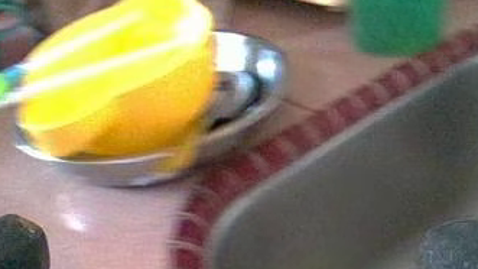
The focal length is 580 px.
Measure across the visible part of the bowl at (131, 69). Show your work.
Real span ≈ 10.3 cm
Edge pixels: (29, 69), (214, 69)
Span in the image = 214 − 29 = 185 px
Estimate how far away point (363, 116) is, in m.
0.340
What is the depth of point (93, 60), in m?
0.325
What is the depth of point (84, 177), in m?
0.305
